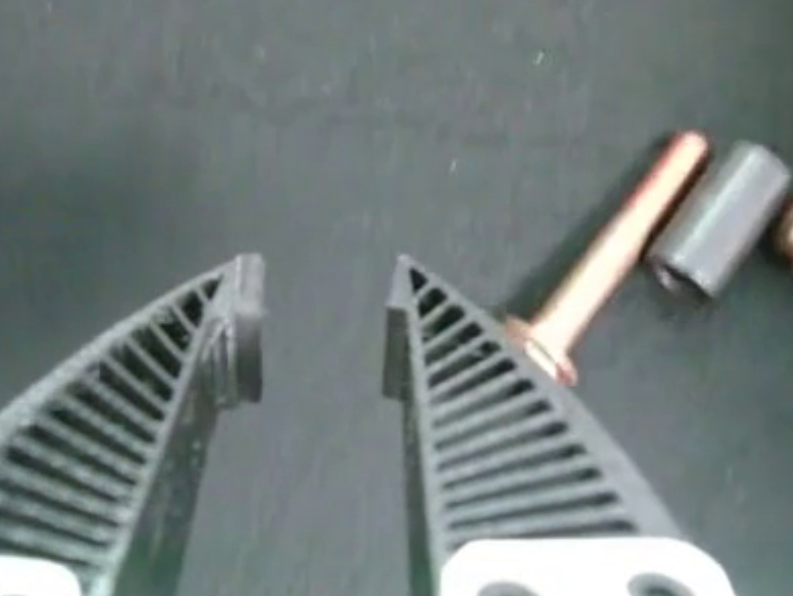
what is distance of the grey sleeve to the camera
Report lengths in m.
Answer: Around 0.204 metres
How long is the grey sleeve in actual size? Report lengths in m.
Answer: Around 0.036 metres
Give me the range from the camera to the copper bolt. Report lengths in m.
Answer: Around 0.209 metres
